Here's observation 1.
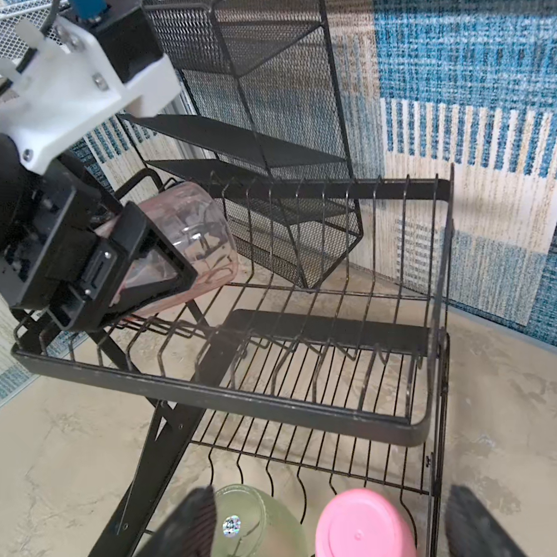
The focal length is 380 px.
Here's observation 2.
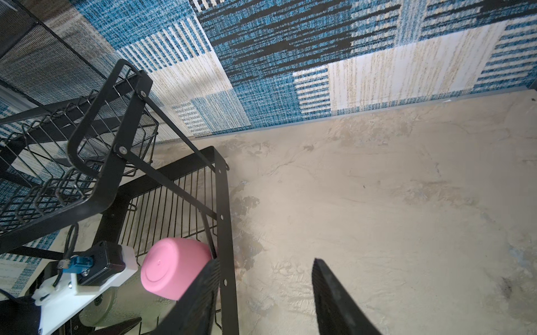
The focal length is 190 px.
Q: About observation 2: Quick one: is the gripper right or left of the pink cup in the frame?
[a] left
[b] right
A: b
